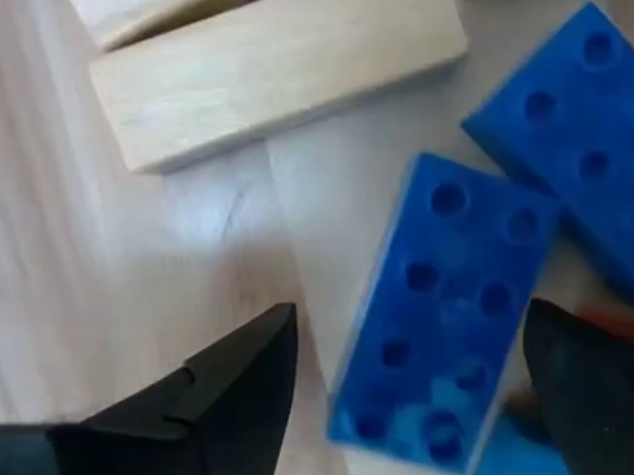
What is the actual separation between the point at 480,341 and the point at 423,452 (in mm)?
26

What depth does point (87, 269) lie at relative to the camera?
120 millimetres

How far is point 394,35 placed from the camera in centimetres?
9.9

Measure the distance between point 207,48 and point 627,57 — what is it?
84 millimetres

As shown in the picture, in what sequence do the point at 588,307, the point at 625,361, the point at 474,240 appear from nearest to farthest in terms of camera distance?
the point at 625,361 → the point at 474,240 → the point at 588,307

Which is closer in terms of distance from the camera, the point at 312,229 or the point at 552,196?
the point at 552,196

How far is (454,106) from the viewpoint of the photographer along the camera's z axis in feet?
0.374

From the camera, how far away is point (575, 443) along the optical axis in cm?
8.1

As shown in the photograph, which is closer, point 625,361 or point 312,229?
point 625,361

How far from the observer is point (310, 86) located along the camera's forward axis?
0.328 ft

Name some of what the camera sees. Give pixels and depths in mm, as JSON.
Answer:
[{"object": "blue brick", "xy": [443, 306], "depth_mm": 97}]

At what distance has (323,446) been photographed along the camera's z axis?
0.401ft

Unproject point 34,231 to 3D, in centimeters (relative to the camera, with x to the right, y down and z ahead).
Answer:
(-6.5, -0.1, 12.0)

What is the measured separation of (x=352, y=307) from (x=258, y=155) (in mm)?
42

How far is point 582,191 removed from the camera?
0.094m

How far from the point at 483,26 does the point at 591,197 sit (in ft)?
0.155

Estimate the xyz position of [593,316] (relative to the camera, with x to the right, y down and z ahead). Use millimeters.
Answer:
(68, 20, 116)

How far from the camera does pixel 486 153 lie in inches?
4.45
